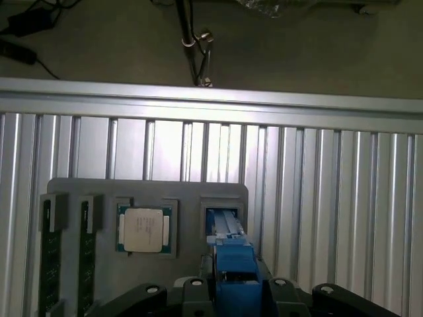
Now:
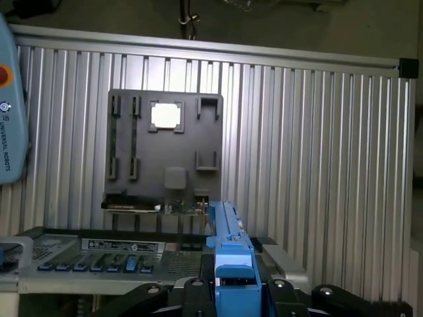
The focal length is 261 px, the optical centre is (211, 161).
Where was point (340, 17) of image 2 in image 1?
[389, 19]
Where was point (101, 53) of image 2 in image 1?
[38, 115]
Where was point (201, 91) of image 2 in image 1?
[209, 177]
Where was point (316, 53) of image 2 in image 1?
[417, 101]
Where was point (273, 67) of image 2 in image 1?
[338, 129]
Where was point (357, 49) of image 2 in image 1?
[412, 58]
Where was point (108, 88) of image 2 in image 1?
[49, 176]
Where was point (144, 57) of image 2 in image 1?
[110, 118]
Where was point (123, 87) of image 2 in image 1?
[75, 173]
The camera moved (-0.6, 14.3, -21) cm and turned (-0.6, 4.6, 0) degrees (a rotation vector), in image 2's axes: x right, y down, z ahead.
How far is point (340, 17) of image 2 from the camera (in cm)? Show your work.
Same point in image 1: (389, 19)
Lens distortion: small
Corrected for the turn = (389, 19) rotated by (0.6, -4.6, 0) degrees = (361, 23)
Parallax in x = 361 - 340 = 21 px
Pixels from centre = 361 - 211 = 150 px
Depth = (focal length * move right - pixels from centre * move ahead) / parallax = (261 * (-0.6) - 150 * (-21)) / 21 = (-156.6 - (-3150)) / 21 = 2993.4 / 21 = 142.5 cm
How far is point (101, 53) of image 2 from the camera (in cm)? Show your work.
Same point in image 1: (38, 115)
Lens distortion: small
Corrected for the turn = (38, 115) rotated by (0.6, -4.6, 0) degrees = (6, 109)
Parallax in x = 6 - 101 = -95 px
Pixels from centre = 6 - 211 = -205 px
Depth = (focal length * move right - pixels from centre * move ahead) / parallax = (261 * (-0.6) - (-205) * (-21)) / (-95) = (-156.6 - 4305) / (-95) = -4461.6 / (-95) = 47.0 cm
